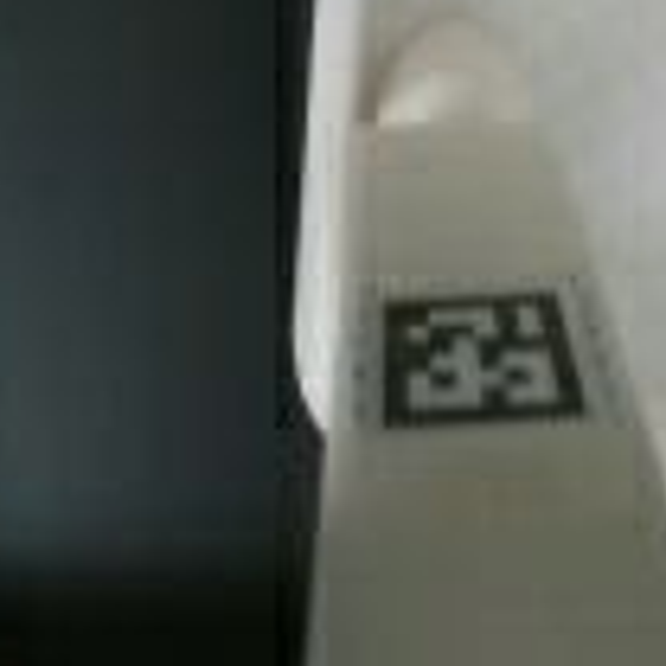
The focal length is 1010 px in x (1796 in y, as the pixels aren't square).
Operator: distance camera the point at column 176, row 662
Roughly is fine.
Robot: Somewhere near 23cm.
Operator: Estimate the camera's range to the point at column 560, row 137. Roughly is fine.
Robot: Approximately 19cm.
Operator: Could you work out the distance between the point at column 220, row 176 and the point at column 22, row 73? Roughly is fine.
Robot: My estimate is 4cm.
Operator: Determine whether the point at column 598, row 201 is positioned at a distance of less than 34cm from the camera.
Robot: Yes.
